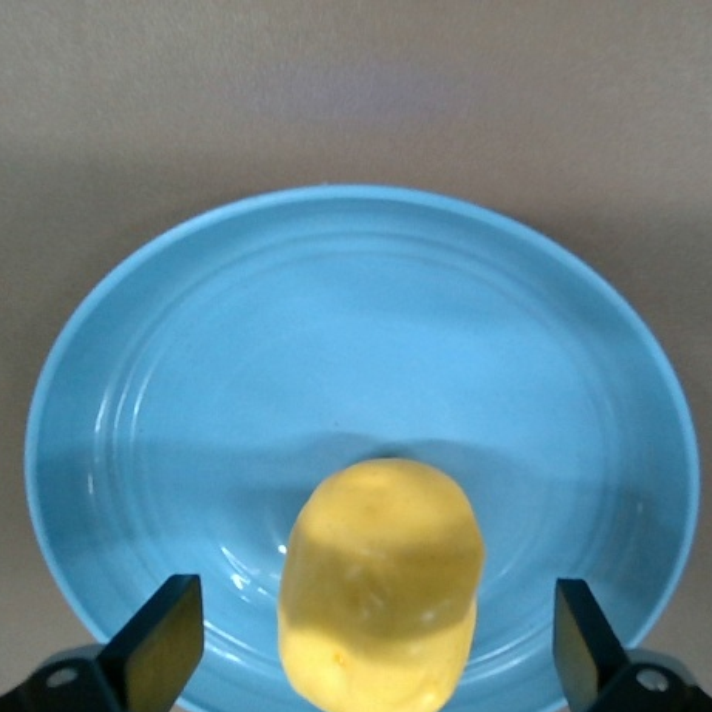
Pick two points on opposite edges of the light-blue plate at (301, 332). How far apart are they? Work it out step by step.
Physical span ≈ 19.1 cm
Edges: (27, 463), (695, 463)
Span in the image = 695 - 27 = 668 px
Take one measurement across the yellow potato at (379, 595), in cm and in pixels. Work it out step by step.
Physical span ≈ 5.6 cm
Edges: (283, 581), (474, 609)
Span in the image = √((474 - 283)² + (609 - 581)²) = 193 px
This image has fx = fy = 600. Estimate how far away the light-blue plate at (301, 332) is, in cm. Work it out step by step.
Depth = focal length · physical span / span in the image = 600 · 19.1 / 668 = 17.2 cm
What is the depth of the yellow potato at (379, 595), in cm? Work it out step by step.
Depth = focal length · physical span / span in the image = 600 · 5.6 / 193 = 17.4 cm
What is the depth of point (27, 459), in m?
0.168
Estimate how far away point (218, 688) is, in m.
0.214
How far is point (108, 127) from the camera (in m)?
0.161
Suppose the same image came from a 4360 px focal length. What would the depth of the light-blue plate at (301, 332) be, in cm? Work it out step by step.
Depth = focal length · physical span / span in the image = 4360 · 19.1 / 668 = 124.7 cm
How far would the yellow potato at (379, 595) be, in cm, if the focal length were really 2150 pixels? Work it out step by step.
Depth = focal length · physical span / span in the image = 2150 · 5.6 / 193 = 62.4 cm
